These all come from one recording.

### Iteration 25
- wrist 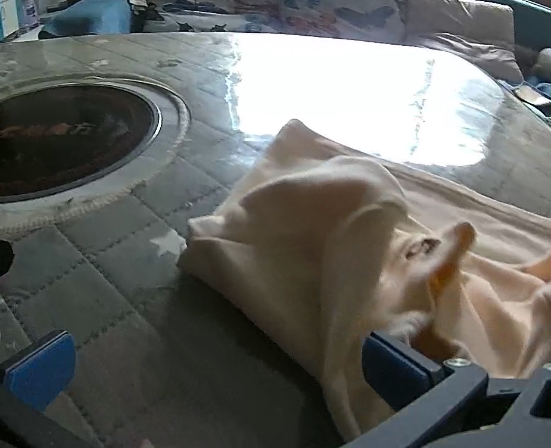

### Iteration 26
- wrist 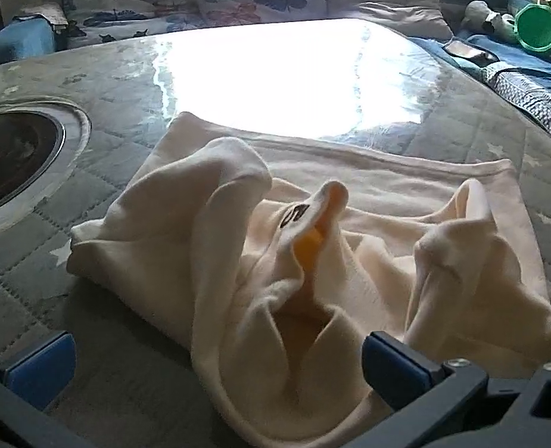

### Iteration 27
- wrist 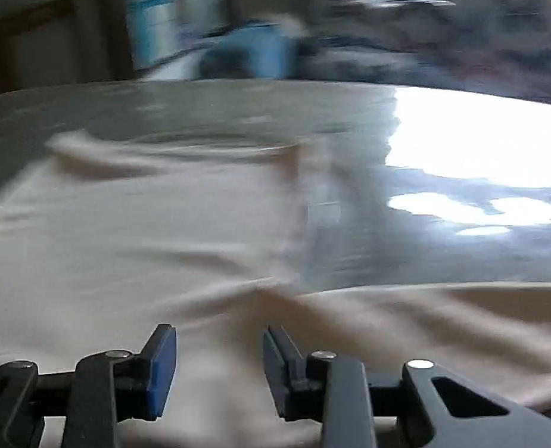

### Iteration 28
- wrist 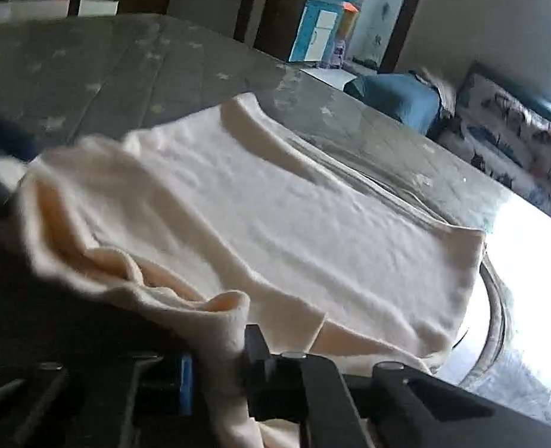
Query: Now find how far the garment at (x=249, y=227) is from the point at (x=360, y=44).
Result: 4236 millimetres
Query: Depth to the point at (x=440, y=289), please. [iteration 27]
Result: 233 millimetres
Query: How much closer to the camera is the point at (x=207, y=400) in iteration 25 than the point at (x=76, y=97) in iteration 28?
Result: 195 millimetres
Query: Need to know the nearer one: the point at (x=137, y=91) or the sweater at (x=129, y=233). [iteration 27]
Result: the sweater at (x=129, y=233)
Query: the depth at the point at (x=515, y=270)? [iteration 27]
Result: 259 millimetres
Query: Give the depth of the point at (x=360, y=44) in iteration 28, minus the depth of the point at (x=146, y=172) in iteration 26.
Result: 3742 millimetres
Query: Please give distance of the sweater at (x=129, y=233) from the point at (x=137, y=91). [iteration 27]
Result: 372 millimetres
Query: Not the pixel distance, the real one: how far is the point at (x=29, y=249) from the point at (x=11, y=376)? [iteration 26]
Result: 206 millimetres
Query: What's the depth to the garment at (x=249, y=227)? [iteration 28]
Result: 292 millimetres
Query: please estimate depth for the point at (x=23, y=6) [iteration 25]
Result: 2892 millimetres
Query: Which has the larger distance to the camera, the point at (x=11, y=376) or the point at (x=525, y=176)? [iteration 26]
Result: the point at (x=525, y=176)
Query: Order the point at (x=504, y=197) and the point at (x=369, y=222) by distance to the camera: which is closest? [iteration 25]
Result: the point at (x=369, y=222)
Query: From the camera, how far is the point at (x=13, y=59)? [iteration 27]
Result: 2272 millimetres
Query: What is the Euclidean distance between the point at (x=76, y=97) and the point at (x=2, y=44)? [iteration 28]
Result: 203 millimetres
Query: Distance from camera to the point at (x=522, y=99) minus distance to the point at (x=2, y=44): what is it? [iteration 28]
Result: 1150 millimetres
